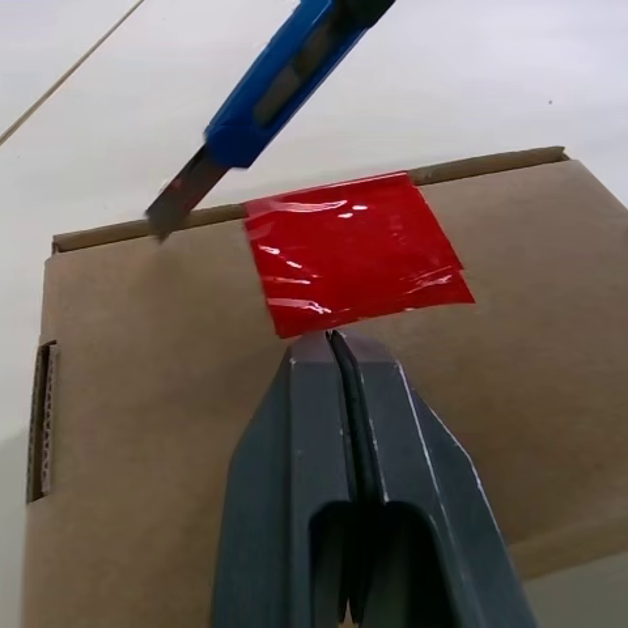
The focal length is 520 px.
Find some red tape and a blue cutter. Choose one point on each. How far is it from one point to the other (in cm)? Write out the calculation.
Red tape: at (351, 251), depth ≈ 12.8 cm
Blue cutter: at (322, 32), depth ≈ 10.0 cm
Gap across the image ≈ 4.0 cm
Depth gap = 12.8 - 10.0 = 2.8 cm
Straight-line distance = √(gap across the image² + depth gap²) = √(4.0² + 2.8²) = 4.9 cm
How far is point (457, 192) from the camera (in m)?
0.14
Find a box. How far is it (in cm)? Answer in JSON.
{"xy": [569, 380], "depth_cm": 10.6}
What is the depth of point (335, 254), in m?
0.13
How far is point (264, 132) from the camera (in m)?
0.11
